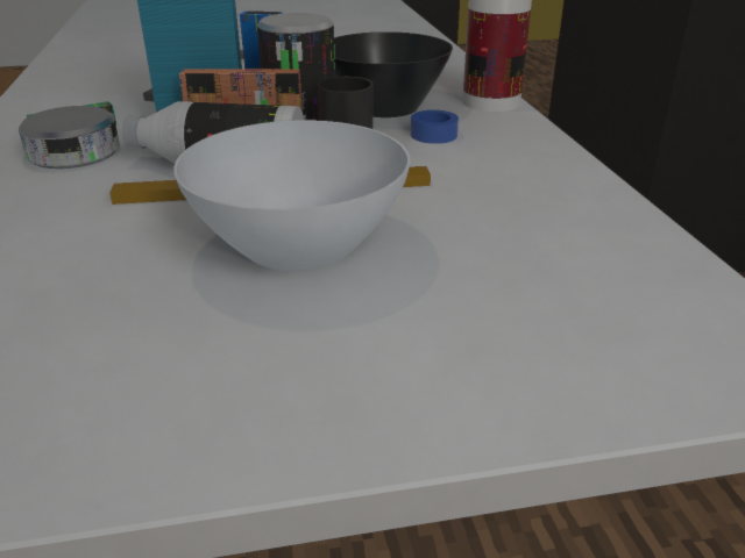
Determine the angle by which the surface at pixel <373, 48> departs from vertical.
26°
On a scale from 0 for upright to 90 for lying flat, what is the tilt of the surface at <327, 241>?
32°
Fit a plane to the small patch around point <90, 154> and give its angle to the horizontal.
90°
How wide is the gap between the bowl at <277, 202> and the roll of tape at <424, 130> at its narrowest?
0.160 m
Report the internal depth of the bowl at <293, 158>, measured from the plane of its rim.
0.063 m
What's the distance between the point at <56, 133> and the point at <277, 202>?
0.232 m
